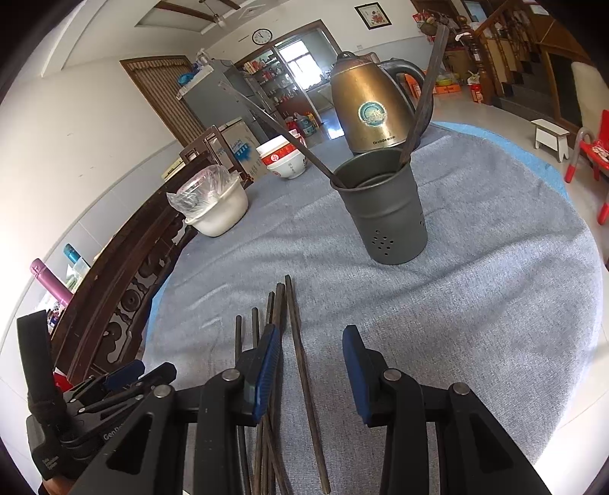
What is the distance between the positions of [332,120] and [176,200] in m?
4.17

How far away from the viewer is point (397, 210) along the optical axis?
0.624 ft

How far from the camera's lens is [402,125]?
1.143 feet

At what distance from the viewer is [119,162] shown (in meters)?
1.31

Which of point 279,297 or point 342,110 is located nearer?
point 279,297

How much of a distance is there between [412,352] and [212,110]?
3173 millimetres

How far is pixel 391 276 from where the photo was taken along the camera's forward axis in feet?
0.75

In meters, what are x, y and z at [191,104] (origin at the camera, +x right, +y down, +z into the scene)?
(-1.489, -2.096, 2.152)

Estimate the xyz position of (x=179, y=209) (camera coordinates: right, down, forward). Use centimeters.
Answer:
(-32.3, -14.9, 50.8)

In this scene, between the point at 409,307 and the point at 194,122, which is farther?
the point at 194,122

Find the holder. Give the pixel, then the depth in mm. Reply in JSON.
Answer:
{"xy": [385, 213], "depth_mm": 192}

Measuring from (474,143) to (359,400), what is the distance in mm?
437

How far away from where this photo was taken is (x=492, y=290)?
158mm

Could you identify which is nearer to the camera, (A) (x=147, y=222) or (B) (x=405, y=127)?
(B) (x=405, y=127)

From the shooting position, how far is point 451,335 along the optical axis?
159 millimetres

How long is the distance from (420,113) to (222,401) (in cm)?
19.3

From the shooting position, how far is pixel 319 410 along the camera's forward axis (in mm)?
172

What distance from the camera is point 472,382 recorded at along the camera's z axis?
0.413 ft
